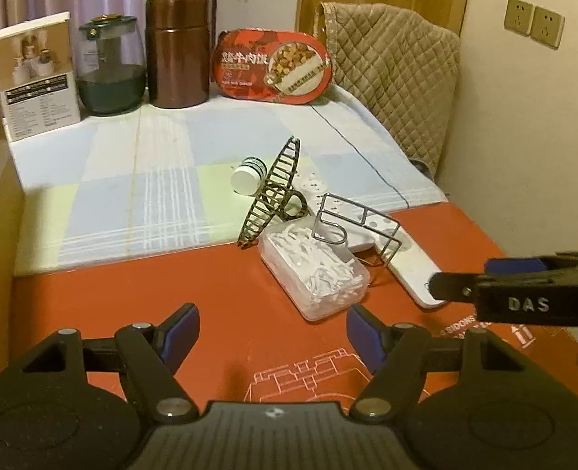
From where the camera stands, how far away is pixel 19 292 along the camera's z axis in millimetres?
226

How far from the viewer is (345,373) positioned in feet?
0.726

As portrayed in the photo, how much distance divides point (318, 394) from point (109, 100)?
51.9 centimetres

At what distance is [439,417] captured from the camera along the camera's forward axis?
0.055m

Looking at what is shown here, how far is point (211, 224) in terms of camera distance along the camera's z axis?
0.320m

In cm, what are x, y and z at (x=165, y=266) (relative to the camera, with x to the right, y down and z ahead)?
(-10.5, 2.7, 27.5)

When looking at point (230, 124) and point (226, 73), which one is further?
point (226, 73)

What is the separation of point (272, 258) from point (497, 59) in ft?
2.718

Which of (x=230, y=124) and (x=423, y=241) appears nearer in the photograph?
(x=423, y=241)

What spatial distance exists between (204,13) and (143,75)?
0.486 ft

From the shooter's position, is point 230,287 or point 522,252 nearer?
point 230,287

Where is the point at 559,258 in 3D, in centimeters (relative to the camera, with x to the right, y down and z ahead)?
(19.6, 1.8, 18.7)

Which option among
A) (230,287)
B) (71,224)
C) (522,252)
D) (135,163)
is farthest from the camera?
(522,252)

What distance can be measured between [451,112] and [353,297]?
0.839 metres

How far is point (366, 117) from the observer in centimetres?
56.0

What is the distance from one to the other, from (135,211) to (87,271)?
0.282 feet

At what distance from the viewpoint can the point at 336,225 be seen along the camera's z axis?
11.55 inches

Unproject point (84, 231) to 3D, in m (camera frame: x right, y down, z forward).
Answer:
(-0.200, -0.002, 0.292)

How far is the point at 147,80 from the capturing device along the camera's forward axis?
0.516 m

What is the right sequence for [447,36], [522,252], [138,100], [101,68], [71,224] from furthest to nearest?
[522,252] > [447,36] > [138,100] > [101,68] > [71,224]

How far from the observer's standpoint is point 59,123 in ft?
1.454

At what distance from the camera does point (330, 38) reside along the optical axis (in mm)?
583

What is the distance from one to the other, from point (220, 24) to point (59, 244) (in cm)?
117.3
